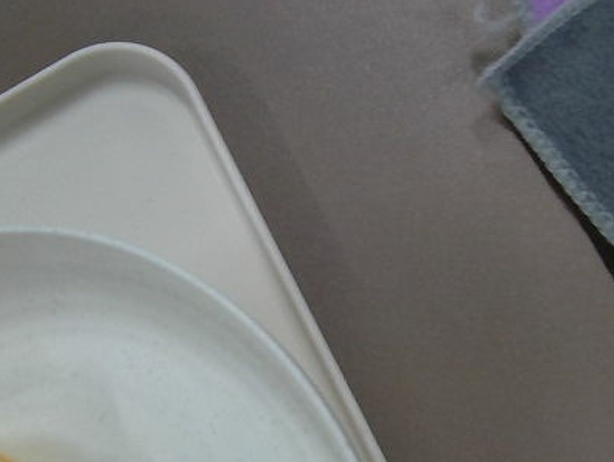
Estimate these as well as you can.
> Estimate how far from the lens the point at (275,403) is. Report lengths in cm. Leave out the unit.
18.6
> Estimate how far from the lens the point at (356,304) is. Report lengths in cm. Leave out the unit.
23.6
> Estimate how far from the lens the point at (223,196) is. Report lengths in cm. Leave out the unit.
24.9
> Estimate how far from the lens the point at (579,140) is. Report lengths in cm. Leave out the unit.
22.0
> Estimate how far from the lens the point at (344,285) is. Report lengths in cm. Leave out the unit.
23.8
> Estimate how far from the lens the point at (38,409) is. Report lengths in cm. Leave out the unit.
21.2
